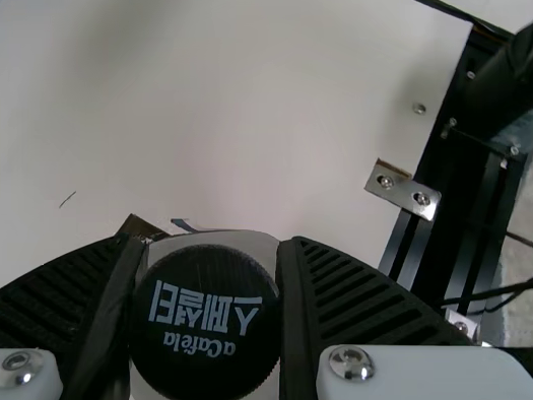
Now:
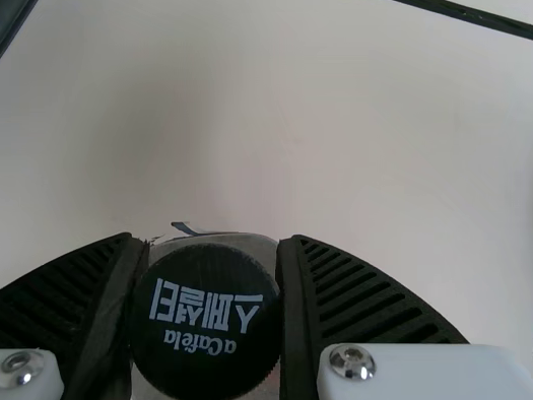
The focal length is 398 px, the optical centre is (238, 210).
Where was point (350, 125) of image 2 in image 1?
[273, 36]
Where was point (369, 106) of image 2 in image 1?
[289, 27]
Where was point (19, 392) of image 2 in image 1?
on the gripper
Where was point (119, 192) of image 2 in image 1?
[111, 51]
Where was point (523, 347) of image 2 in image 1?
[358, 183]
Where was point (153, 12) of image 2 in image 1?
out of view
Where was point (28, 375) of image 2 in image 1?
on the gripper
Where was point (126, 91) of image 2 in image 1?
out of view
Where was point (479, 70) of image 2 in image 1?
[373, 17]
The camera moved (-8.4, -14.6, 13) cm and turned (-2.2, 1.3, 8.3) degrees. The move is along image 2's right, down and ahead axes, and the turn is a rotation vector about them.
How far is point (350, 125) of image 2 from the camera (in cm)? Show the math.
In image 1: (273, 36)
Lens distortion: small
With the camera's turn undone = (273, 36) rotated by (2.2, -1.3, -8.3) degrees = (237, 15)
Shift in x = 237 - 350 = -113 px
Pixels from centre = 237 - 238 = -1 px
Depth = (focal length * move right - pixels from centre * move ahead) / shift = (398 * (-8.4) - (-1) * 13) / (-113) = (-3343.2 - (-13)) / (-113) = -3330.2 / (-113) = 29.5 cm
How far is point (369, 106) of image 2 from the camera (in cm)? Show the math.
In image 1: (289, 27)
Lens distortion: small
With the camera's turn undone = (289, 27) rotated by (2.2, -1.3, -8.3) degrees = (252, 4)
Shift in x = 252 - 369 = -117 px
Pixels from centre = 252 - 238 = 14 px
Depth = (focal length * move right - pixels from centre * move ahead) / shift = (398 * (-8.4) - 14 * 13) / (-117) = (-3343.2 - 182) / (-117) = -3525.2 / (-117) = 30.1 cm
